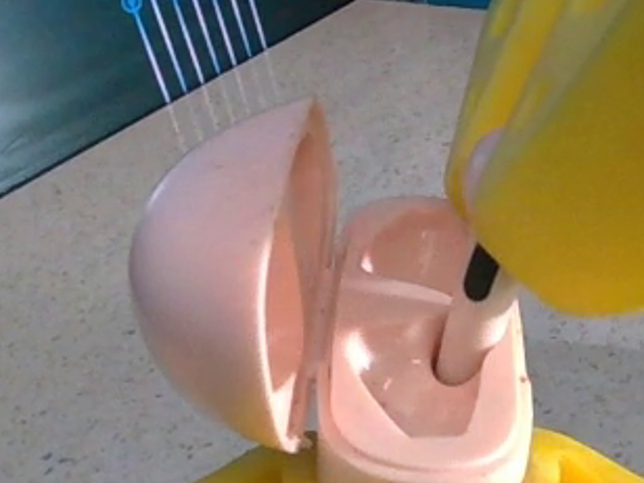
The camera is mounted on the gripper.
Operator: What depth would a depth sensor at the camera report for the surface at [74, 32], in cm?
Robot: approx. 60.4 centimeters
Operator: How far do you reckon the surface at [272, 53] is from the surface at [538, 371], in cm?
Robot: approx. 45.6 centimeters
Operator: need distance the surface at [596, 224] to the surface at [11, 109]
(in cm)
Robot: approx. 57.9 centimeters
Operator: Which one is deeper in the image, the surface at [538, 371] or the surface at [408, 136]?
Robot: the surface at [408, 136]
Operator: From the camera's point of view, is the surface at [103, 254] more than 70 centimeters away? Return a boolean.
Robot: false
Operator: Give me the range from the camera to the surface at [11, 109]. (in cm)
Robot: approx. 58.7 centimeters
